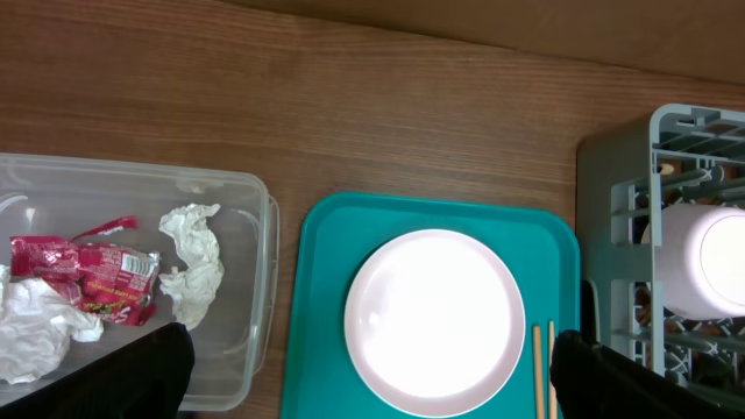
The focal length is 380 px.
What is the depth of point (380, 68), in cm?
44.5
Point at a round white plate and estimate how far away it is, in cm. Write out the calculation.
Pixel: (433, 313)
Edge pixels: (345, 323), (524, 323)
Size in the image = 524 - 345 = 179 px
Real size: about 18.5 cm
Distance from the camera = focal length * real size / size in the image = 380 * 18.5 / 179 = 39.3 cm
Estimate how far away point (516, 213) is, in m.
0.417
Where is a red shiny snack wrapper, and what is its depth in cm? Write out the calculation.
Pixel: (99, 274)
Edge pixels: (77, 306), (88, 244)
Size in the image = sqrt((88 - 77)^2 + (306 - 244)^2) = 63 px
Real size: about 5.9 cm
Distance from the camera = focal length * real size / size in the image = 380 * 5.9 / 63 = 35.6 cm
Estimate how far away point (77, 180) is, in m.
0.356
